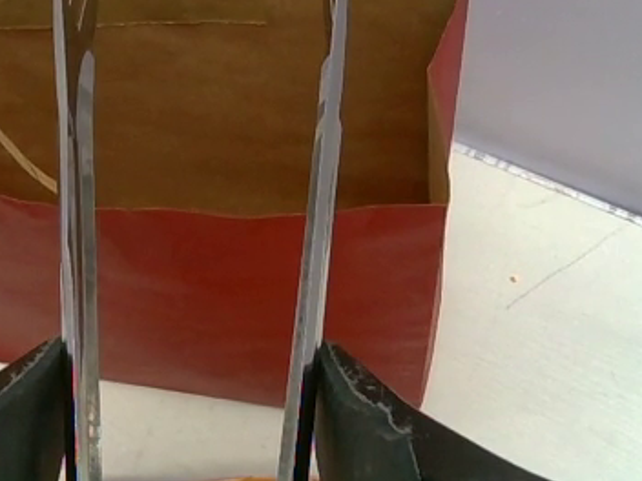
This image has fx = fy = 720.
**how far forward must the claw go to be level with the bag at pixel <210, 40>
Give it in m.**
I'd say 0.238 m.

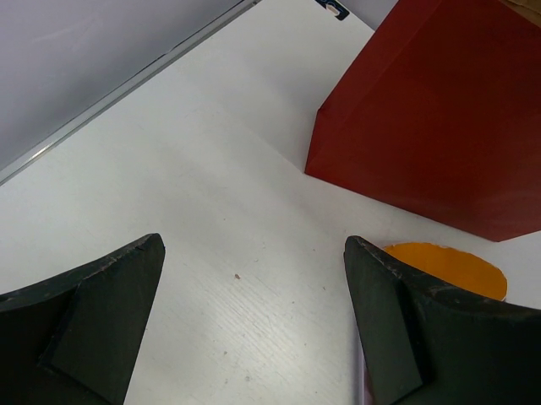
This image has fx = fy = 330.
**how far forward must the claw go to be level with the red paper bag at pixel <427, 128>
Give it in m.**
I'd say 0.179 m.

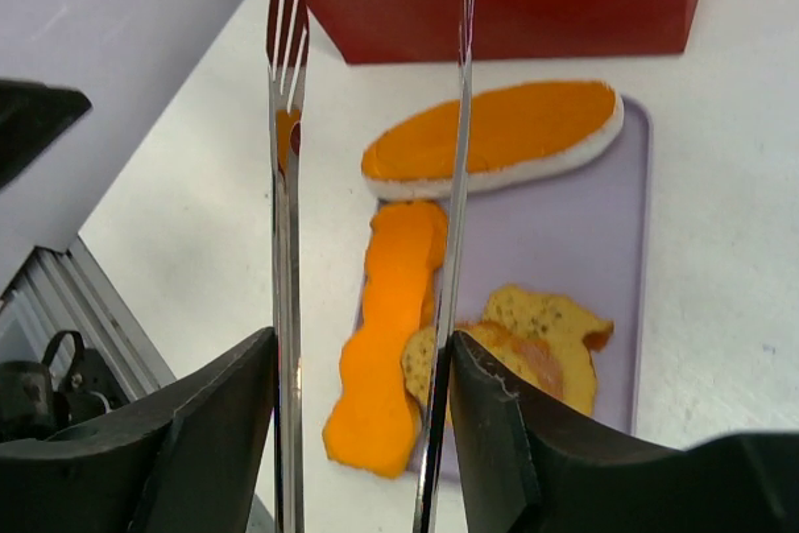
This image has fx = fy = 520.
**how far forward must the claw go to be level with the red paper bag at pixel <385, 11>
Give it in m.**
I'd say 0.384 m.

